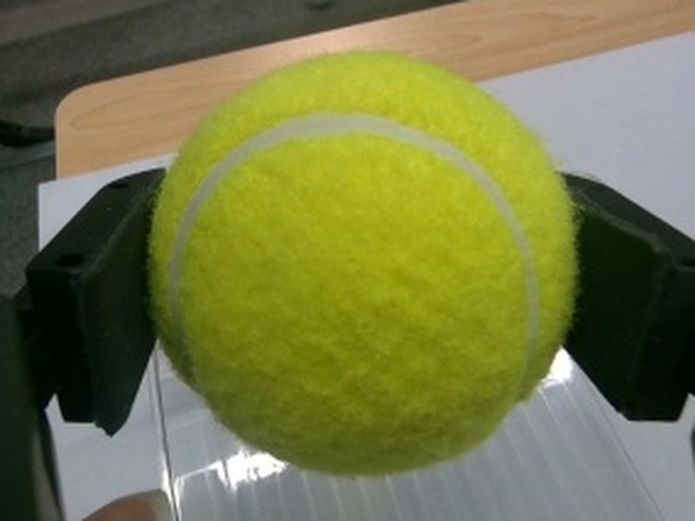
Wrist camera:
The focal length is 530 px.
Operator: How far is the point at (x=642, y=336) away from the point at (x=649, y=250) in mm? No need to be exact.
Robot: That's roughly 13 millimeters.
Operator: Depth to the point at (x=642, y=336), please. (Unit: mm) No need to be exact.
Robot: Its depth is about 83 millimeters.
Operator: Distance from camera to the point at (x=649, y=250): does it exceed 60 millimeters?
Robot: Yes.
Operator: Which one's further back, the point at (x=241, y=282) or the point at (x=522, y=478)?
Robot: The point at (x=522, y=478) lies farther out.
Operator: Now find how far the point at (x=522, y=478) is from the point at (x=25, y=355). (Unit: mm) No need to be exact.
Robot: Somewhere around 187 millimeters.
Operator: is the point at (x=25, y=355) further away than 30 millimeters from cam
Robot: Yes.
Operator: Is the distance from the camera to the point at (x=505, y=47) greater than the distance to the point at (x=309, y=404)?
Robot: Yes.
Operator: Not the pixel distance, the real one: how far is the point at (x=309, y=404) from the point at (x=505, y=47) in mm? No need to be exact.
Robot: Around 355 millimeters, point to point.
